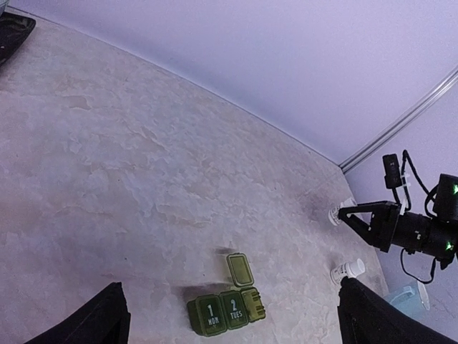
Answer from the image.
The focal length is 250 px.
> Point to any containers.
<225, 309>
